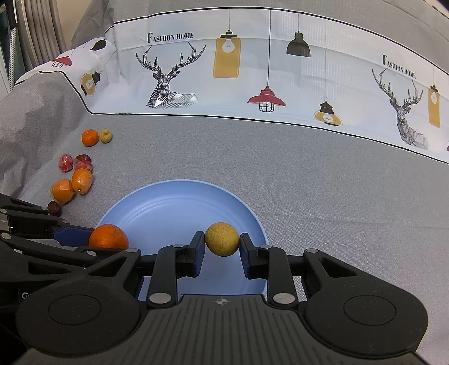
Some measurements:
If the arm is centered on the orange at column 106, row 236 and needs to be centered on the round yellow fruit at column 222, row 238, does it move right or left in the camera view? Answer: right
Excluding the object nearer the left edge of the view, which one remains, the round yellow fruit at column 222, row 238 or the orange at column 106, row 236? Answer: the round yellow fruit
